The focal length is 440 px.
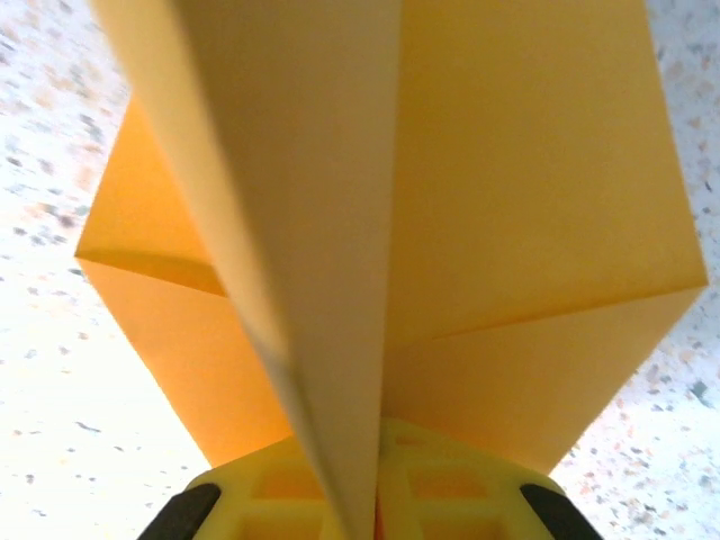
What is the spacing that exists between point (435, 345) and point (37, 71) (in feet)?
0.319

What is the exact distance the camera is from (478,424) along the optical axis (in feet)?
0.298

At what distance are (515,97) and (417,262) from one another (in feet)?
0.109

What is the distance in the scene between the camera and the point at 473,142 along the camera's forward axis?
0.076 m

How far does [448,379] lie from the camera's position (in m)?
0.085

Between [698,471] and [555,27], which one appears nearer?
[555,27]

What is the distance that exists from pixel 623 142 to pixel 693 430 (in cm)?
7.4

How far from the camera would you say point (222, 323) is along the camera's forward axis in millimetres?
83

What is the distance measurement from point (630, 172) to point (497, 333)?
0.122 feet

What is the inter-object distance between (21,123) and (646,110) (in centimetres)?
12.4

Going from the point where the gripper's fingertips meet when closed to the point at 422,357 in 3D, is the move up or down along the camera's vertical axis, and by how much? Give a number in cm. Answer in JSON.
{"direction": "up", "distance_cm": 1.9}

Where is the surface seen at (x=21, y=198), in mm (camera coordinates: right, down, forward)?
(-76, -17, 97)

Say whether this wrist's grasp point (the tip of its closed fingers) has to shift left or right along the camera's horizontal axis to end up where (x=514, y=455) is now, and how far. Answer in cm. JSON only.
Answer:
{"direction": "right", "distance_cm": 3.2}

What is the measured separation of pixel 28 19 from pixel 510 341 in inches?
4.44

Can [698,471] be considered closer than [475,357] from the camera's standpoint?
No

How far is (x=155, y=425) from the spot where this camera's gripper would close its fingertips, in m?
0.058

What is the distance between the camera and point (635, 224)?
7.9 cm

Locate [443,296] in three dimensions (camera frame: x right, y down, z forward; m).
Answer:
(0.015, 0.004, 0.080)

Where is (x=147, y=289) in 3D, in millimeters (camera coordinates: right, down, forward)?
(-40, 3, 82)

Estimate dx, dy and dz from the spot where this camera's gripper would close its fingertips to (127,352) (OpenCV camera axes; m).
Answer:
(-0.059, -0.015, 0.014)

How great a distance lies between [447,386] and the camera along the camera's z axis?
86mm

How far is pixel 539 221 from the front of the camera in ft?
0.256

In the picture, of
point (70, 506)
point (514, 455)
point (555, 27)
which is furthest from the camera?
point (70, 506)

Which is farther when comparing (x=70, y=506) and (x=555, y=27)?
(x=70, y=506)

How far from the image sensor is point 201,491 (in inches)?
2.38

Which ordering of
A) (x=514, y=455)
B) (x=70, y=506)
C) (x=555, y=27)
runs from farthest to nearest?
1. (x=70, y=506)
2. (x=514, y=455)
3. (x=555, y=27)

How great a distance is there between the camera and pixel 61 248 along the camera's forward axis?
3.94 inches
